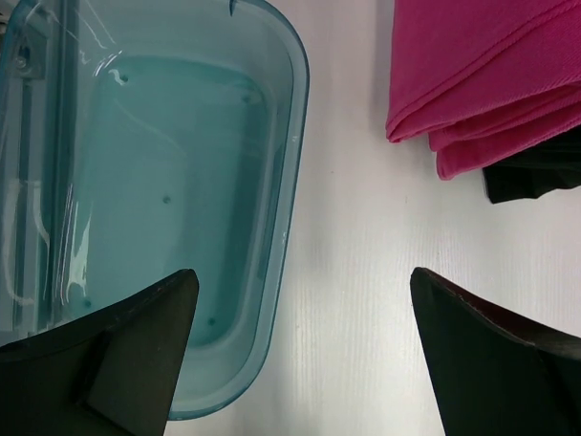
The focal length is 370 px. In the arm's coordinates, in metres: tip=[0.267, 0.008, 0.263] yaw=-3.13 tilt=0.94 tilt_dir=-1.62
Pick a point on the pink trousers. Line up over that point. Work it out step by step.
Pink trousers: pixel (496, 76)
Going straight down, the gripper lands at: (287, 262)
Offset right in the image ~ 0.136 m
Offset up in the image ~ 0.127 m
Image right, in the arm's axes = (cos(yaw), sin(yaw)) = (cos(-3.13), sin(-3.13)) = (-1.000, -0.012)
Image up, in the arm's axes = (-sin(yaw), cos(yaw)) = (0.012, -1.000)
Move = offset right * image right + offset up * image up = 0.136 * (-1.000, -0.012) + 0.127 * (0.012, -1.000) = (-0.134, -0.129) m
New position = tip + move = (0.267, 0.008) + (-0.134, -0.129) = (0.133, -0.121) m
Length of the move = sqrt((-0.134)**2 + (-0.129)**2) = 0.186 m
Lined up before the move (within 0.02 m)? 0.186 >= 0.02, so no
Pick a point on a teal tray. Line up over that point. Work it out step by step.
Teal tray: pixel (276, 190)
Going straight down, the gripper lands at: (287, 262)
Offset right in the image ~ -0.011 m
Offset up in the image ~ 0.064 m
Image right, in the arm's axes = (cos(yaw), sin(yaw)) = (cos(-3.13), sin(-3.13)) = (-1.000, -0.012)
Image up, in the arm's axes = (-sin(yaw), cos(yaw)) = (0.012, -1.000)
Move = offset right * image right + offset up * image up = -0.011 * (-1.000, -0.012) + 0.064 * (0.012, -1.000) = (0.012, -0.064) m
New position = tip + move = (0.267, 0.008) + (0.012, -0.064) = (0.279, -0.056) m
Length of the move = sqrt(0.012**2 + (-0.064)**2) = 0.065 m
Lined up before the move (within 0.02 m)? 0.065 >= 0.02, so no
